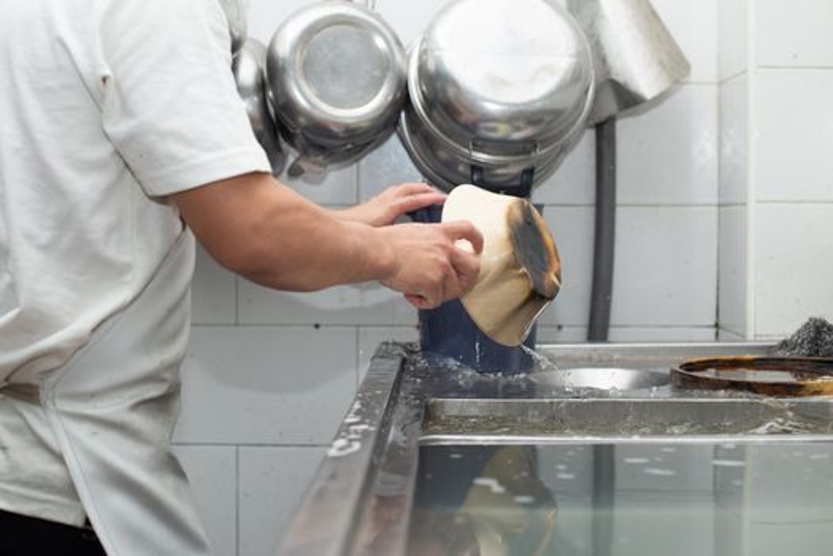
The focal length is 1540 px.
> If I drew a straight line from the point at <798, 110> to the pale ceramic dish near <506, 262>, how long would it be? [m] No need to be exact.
0.8
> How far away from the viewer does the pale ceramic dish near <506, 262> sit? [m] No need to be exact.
1.5
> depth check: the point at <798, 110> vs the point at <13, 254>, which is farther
point at <798, 110>
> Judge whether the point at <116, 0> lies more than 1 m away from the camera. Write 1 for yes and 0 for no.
1
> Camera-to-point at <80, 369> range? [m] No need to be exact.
1.4
